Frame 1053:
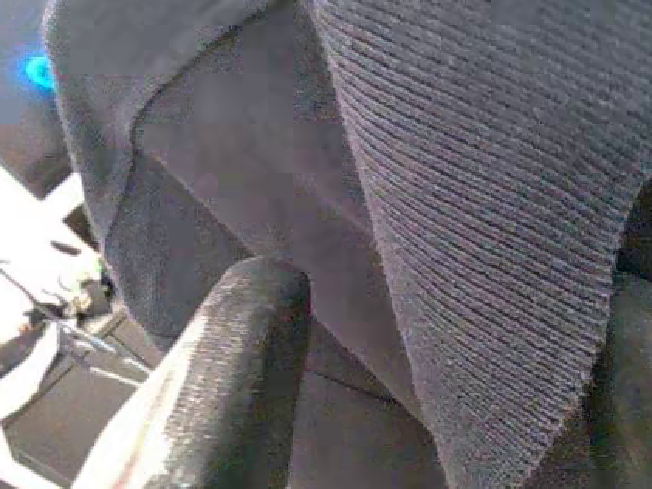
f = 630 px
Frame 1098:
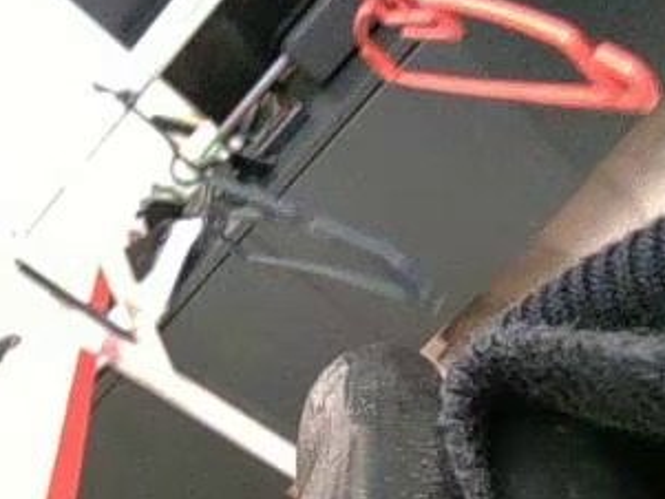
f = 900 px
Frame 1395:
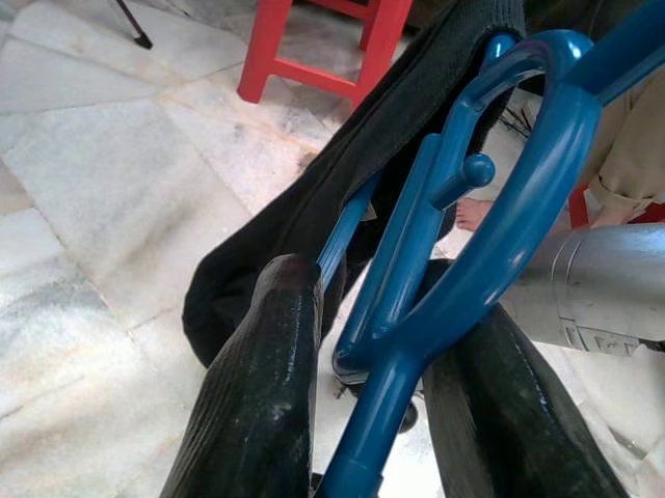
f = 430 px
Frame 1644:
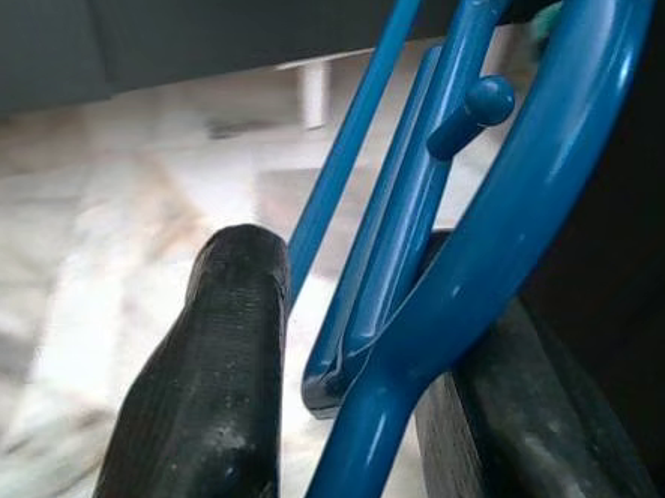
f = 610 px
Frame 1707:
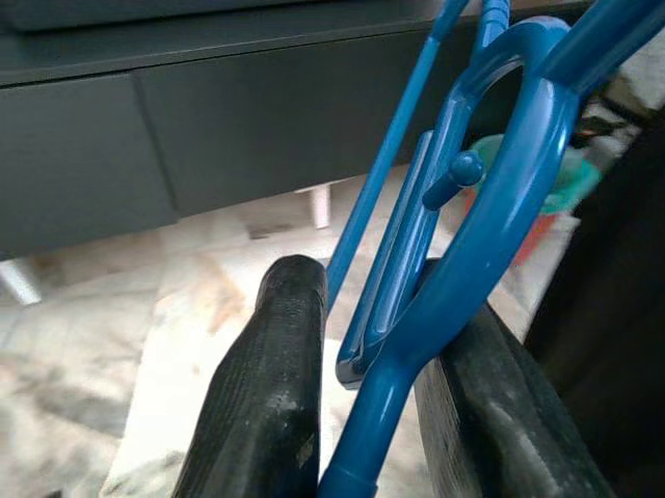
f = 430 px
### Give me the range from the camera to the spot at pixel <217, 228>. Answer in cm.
About 112.3 centimetres

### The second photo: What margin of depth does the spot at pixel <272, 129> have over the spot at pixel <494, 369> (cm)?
About 113.6 centimetres

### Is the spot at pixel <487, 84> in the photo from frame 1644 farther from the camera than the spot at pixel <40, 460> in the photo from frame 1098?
No

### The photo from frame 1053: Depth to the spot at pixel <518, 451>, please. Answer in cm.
About 8.3 centimetres

